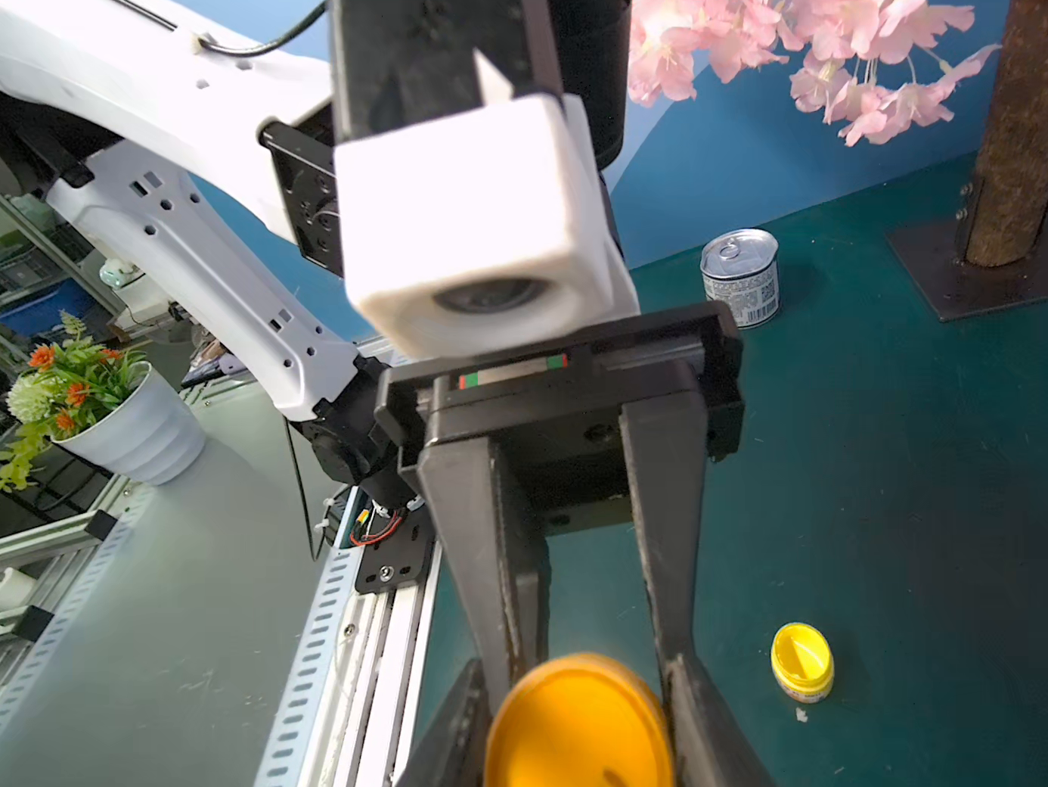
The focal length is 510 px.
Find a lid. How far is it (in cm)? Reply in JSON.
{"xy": [581, 767], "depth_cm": 7.7}
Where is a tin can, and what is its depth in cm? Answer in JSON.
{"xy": [737, 266], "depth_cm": 50.4}
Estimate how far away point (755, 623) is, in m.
0.34
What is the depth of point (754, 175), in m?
0.61
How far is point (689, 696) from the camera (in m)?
0.08
